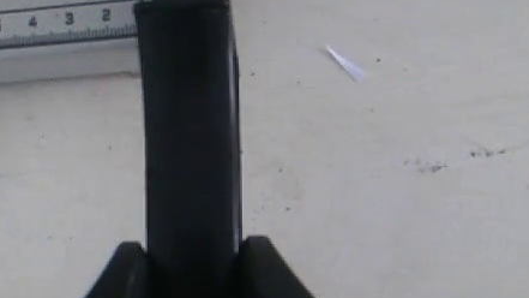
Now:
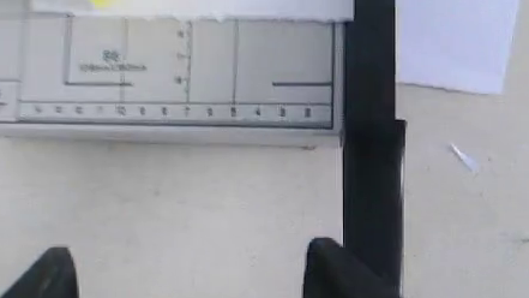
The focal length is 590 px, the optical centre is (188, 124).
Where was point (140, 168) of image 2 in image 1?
out of view
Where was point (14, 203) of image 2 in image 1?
out of view
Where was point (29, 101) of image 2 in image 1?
out of view
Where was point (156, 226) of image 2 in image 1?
out of view
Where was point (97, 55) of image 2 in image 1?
out of view
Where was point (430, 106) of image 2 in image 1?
out of view
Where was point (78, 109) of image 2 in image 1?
out of view
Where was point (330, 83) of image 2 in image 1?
out of view
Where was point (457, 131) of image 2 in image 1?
[331, 30]
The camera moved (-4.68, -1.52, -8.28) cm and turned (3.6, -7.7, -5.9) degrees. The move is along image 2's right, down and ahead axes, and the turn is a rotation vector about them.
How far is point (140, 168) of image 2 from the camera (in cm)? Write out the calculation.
Same point in image 1: out of view, so can't triangulate
Depth ≈ 29.8 cm
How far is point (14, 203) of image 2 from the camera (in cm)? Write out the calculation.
Same point in image 1: out of view, so can't triangulate
Depth ≈ 31.3 cm
